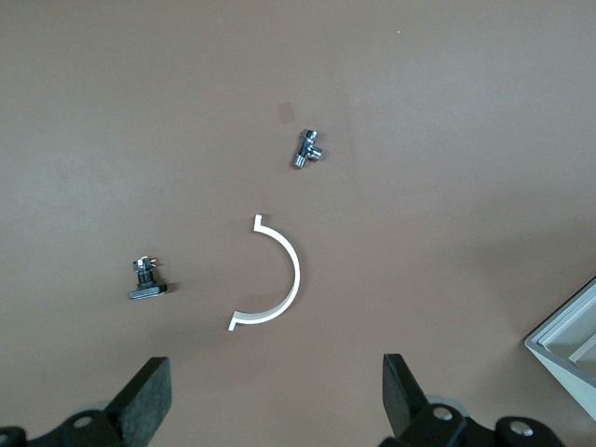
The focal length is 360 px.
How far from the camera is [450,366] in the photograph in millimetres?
631

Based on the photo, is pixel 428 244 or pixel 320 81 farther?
pixel 428 244

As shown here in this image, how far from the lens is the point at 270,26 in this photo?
547 millimetres

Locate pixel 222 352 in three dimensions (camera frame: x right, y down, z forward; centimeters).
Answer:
(-13.4, 21.2, 61.2)

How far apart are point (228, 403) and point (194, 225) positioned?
31.6 centimetres

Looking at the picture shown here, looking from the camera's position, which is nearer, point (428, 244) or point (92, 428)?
point (92, 428)

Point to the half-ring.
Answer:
(296, 274)

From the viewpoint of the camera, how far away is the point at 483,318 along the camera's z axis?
2.041 feet

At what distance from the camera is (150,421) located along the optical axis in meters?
0.132

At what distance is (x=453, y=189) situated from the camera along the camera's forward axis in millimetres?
591

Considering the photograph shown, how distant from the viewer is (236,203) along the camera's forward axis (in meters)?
0.581

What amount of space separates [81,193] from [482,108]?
0.656 metres

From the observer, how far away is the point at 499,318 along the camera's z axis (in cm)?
62.3

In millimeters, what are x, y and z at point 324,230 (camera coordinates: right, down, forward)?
(39, 5, 592)

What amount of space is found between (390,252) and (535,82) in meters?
0.357

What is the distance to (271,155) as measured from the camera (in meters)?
0.573

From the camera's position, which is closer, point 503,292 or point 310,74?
point 310,74

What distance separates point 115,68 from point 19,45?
0.141 m
